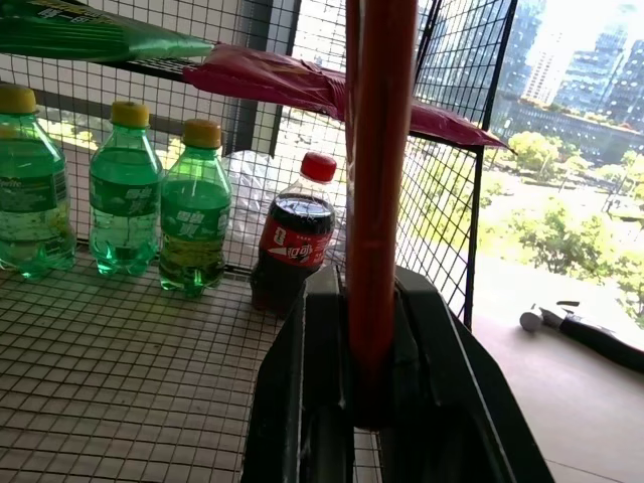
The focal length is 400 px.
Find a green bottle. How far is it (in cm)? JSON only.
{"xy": [195, 188], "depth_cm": 32.7}
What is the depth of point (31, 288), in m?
0.34
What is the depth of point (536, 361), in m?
0.44
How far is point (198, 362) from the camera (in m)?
0.31
